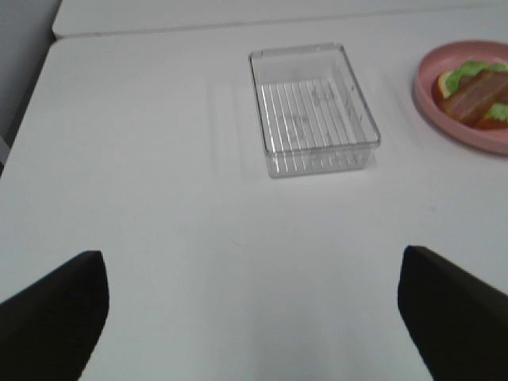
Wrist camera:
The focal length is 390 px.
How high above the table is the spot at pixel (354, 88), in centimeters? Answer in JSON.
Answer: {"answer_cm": 4.4}
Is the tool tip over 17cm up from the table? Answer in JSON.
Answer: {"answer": true}
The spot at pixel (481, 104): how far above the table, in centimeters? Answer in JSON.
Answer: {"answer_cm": 3.5}
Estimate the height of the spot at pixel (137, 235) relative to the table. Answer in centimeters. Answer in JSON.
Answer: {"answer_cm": 0.0}
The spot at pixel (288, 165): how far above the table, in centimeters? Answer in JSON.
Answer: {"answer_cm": 1.5}
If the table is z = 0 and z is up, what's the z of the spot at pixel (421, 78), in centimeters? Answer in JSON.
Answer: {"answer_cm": 1.6}
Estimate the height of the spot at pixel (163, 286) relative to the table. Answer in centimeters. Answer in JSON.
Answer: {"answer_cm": 0.0}
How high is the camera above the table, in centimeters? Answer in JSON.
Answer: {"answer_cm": 37.7}
